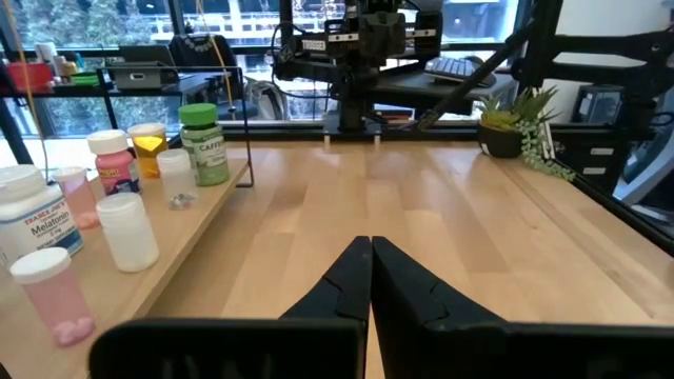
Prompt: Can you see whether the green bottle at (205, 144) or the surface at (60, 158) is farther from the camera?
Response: the surface at (60, 158)

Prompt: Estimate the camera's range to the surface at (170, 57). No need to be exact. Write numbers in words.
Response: seven feet

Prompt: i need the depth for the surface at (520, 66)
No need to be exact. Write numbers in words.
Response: two feet

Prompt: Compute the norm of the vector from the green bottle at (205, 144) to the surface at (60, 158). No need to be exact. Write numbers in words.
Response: nine feet

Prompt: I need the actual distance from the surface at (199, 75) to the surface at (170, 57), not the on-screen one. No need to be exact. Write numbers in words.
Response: one foot

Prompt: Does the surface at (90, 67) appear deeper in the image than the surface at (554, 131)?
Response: yep

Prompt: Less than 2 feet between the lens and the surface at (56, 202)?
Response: yep

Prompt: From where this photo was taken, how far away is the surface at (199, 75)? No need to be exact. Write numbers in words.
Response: eight feet

